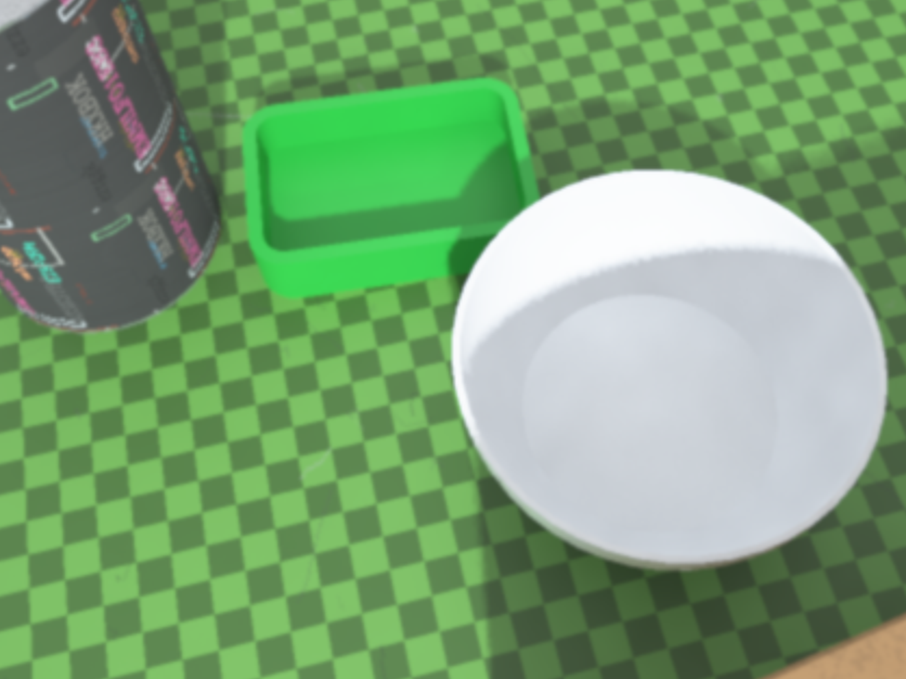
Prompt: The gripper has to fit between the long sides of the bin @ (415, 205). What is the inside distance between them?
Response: 4.7 centimeters

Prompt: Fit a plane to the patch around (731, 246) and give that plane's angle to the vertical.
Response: 24°

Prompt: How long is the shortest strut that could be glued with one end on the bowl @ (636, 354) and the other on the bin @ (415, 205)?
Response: 1.3 centimeters

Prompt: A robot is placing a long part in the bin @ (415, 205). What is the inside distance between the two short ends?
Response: 7.3 centimeters

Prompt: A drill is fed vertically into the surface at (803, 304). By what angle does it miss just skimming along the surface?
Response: 24°

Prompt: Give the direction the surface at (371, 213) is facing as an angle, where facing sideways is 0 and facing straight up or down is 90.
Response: 90°

